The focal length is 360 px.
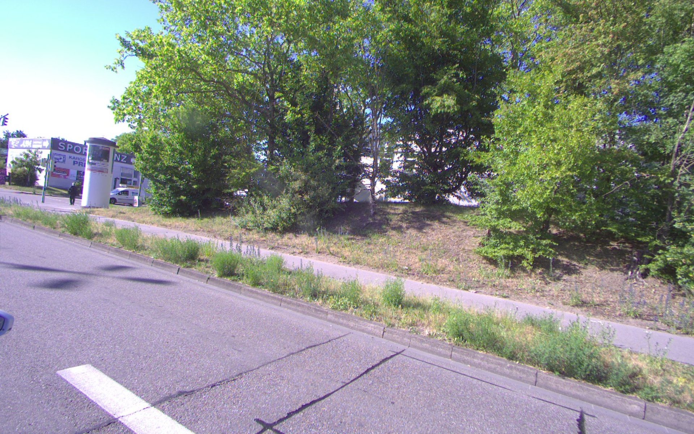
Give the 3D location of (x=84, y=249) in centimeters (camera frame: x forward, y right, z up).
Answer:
(970, -718, -58)

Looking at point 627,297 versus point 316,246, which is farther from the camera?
point 316,246

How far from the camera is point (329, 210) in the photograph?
14635mm

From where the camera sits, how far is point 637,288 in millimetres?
8410

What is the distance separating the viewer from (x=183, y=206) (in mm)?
17604

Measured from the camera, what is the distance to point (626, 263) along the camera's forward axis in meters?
9.36

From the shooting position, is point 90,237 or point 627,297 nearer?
point 627,297

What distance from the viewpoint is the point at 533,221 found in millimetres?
10560

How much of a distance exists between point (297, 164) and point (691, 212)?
12233 millimetres

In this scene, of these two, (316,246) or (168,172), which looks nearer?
(316,246)

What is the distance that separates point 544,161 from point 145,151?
16.1 meters

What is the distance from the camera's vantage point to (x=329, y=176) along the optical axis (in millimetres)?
15035

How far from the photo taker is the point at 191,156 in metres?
15.9

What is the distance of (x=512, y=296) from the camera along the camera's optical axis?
27.4 ft

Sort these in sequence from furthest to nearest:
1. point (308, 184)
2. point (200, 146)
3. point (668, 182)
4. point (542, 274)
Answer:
point (200, 146), point (308, 184), point (542, 274), point (668, 182)

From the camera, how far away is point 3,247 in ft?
27.0

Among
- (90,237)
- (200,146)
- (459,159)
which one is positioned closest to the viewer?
(90,237)

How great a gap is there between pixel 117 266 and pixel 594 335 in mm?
9476

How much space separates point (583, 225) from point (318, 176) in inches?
397

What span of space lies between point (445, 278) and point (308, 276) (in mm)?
3853

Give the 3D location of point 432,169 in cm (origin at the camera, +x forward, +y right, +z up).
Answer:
(1681, 394, 262)

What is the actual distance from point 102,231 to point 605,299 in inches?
571

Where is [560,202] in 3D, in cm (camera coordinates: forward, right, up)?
(923, 549, 61)
